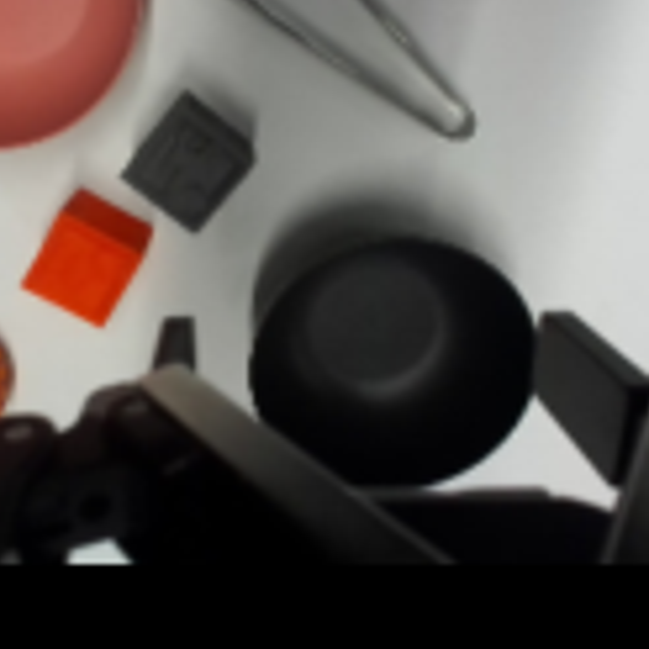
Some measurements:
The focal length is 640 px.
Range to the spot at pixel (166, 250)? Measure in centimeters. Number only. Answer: 41.4
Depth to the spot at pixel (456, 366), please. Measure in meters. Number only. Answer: 0.464
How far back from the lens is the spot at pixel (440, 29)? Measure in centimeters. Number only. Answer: 37.5
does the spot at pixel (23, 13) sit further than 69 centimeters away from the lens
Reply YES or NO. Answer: NO
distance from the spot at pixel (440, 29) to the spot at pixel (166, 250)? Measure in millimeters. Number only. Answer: 221
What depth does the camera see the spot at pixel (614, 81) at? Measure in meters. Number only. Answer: 0.404
